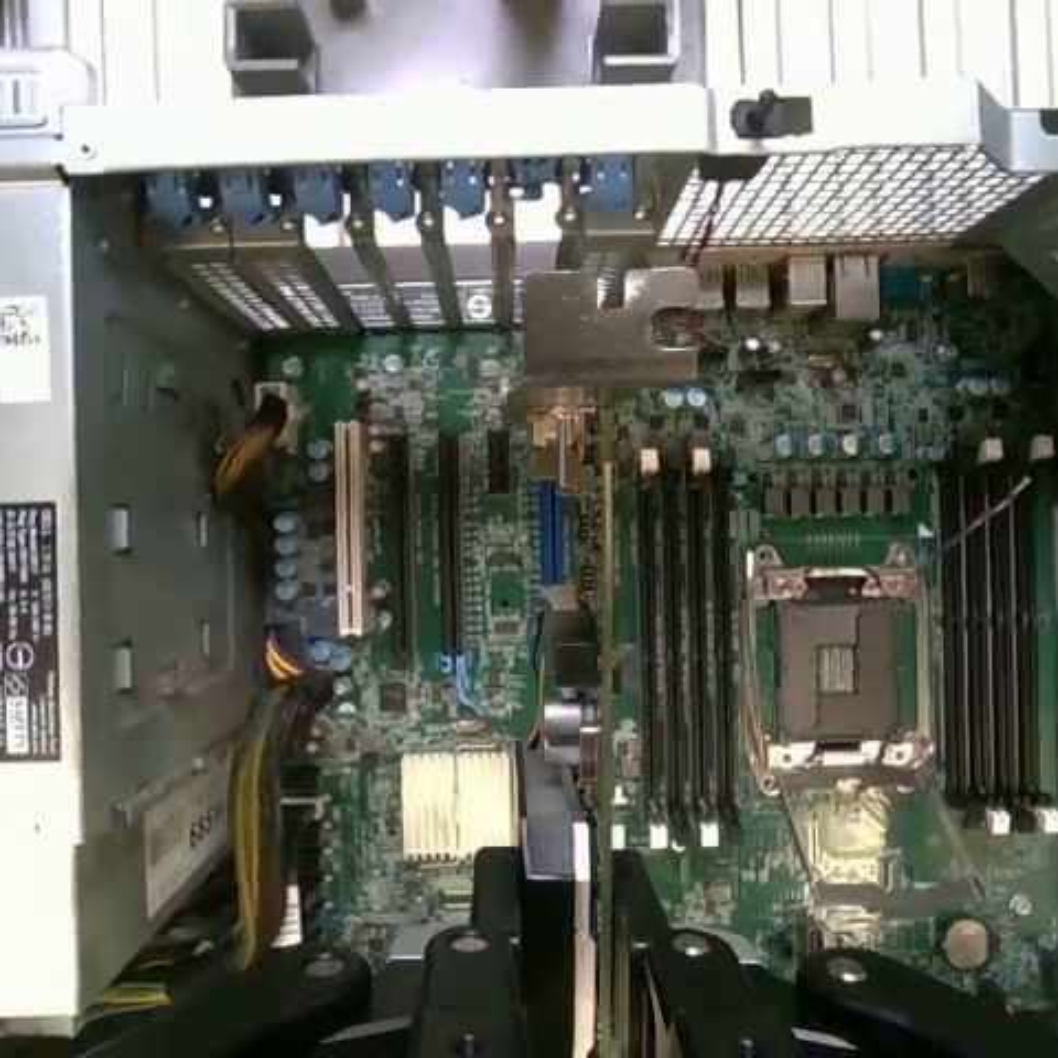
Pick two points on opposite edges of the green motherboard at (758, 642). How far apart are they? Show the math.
Physical span ≈ 30.4 cm
Edge pixels: (310, 651), (1055, 637)
Span in pixels = √((1055 - 310)² + (651 - 637)²) = 745 px
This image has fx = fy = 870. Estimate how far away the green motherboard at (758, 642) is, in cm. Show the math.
Distance = focal length · physical span / span in pixels = 870 · 30.4 / 745 = 35.5 cm
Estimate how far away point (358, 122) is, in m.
0.21
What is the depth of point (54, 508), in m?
0.21
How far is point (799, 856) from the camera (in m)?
0.35
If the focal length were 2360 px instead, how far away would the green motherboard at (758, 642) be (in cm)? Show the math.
Distance = focal length · physical span / span in pixels = 2360 · 30.4 / 745 = 96.3 cm
